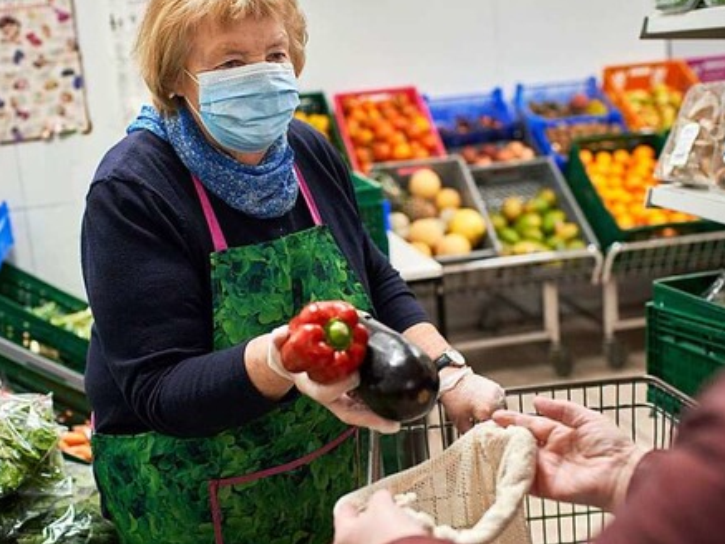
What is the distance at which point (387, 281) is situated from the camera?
2.18 metres

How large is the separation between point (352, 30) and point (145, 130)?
14.3ft

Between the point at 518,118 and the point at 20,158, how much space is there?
111 inches

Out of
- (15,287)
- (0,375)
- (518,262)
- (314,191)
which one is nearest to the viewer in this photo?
(314,191)

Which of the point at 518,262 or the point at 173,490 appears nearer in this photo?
the point at 173,490

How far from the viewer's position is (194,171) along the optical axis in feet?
6.07

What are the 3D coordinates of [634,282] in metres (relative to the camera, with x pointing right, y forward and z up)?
(1.61, 6.46, -0.06)

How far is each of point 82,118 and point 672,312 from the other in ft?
9.30

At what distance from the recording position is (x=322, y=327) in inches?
58.4

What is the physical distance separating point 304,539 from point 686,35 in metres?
1.73

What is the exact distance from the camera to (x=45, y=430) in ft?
7.87

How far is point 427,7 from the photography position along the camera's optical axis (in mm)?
6136

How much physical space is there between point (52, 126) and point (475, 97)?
2598 mm

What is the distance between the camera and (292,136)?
83.2 inches

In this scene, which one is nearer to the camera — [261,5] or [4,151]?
[261,5]

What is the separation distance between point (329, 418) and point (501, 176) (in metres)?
4.00

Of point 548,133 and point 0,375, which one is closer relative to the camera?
point 0,375

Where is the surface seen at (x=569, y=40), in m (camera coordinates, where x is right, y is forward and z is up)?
(1.21, 6.37, 1.35)

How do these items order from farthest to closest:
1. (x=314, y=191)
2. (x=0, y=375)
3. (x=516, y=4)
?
(x=516, y=4) > (x=0, y=375) > (x=314, y=191)

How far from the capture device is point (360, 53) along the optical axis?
6138 mm

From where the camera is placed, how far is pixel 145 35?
1890mm

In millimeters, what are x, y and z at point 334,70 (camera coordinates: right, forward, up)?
(-162, 6129, 1146)

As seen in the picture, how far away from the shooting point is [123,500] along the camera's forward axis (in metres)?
1.99
